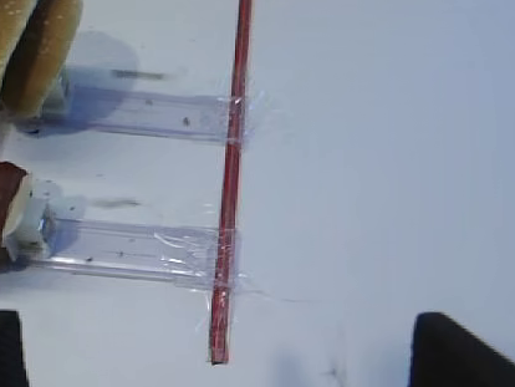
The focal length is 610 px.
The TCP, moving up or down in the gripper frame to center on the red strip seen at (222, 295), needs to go 12.6 cm down.
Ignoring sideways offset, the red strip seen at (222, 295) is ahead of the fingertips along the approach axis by 22.8 cm.
